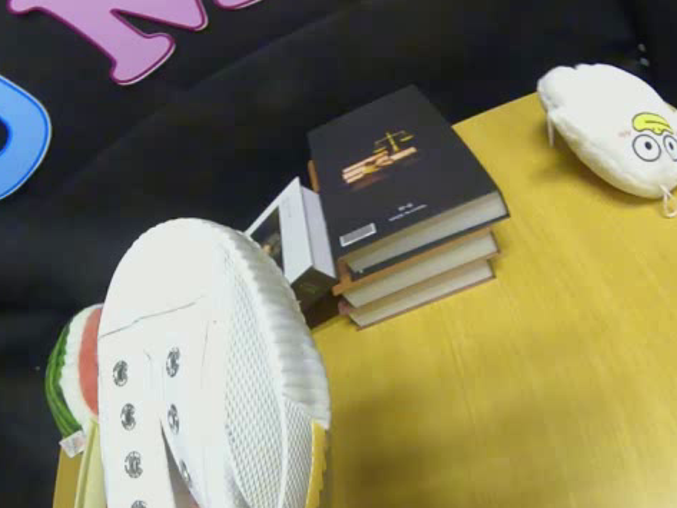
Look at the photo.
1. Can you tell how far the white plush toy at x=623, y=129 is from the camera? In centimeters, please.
Estimated at 40.8 centimeters.
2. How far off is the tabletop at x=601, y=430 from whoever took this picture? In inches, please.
Maybe 12.6 inches.
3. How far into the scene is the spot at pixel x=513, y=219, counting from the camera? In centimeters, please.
It's roughly 52.7 centimeters from the lens.
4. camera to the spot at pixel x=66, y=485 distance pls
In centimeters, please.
That's 61.7 centimeters.
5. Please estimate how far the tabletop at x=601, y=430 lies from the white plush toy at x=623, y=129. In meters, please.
roughly 0.334 meters
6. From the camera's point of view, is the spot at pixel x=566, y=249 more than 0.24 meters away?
Yes
